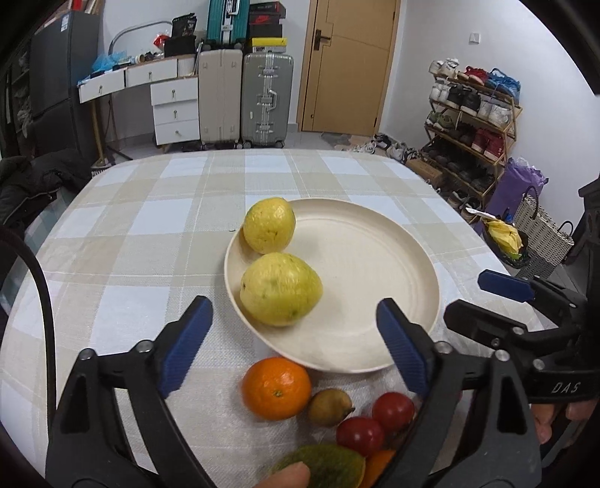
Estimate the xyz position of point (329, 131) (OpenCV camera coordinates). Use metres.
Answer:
(0.408, -1.219, 2.495)

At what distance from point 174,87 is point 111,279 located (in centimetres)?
184.7

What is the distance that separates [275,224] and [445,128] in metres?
1.939

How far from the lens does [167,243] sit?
0.261 m

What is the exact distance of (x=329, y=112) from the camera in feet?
7.638

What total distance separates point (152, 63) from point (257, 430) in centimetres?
213.6

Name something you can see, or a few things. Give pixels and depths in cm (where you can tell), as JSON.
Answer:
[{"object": "green mango", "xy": [326, 467]}, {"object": "checked desk", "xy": [149, 233], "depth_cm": 27.1}, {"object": "cream plate", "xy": [375, 262], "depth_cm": 26.1}]

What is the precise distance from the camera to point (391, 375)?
0.164 metres

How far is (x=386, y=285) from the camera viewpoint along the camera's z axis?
0.772ft

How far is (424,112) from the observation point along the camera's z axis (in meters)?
1.822

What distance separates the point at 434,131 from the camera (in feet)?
5.067

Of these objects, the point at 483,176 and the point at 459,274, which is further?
the point at 483,176

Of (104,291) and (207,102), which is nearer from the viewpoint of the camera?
(104,291)

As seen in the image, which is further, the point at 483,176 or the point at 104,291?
the point at 483,176

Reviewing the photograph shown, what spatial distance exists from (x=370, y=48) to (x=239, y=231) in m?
2.734

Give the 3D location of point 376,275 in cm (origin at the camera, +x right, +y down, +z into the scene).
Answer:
(9.2, 4.4, 24.7)

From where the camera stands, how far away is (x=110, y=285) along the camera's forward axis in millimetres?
198

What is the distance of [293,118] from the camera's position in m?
2.312
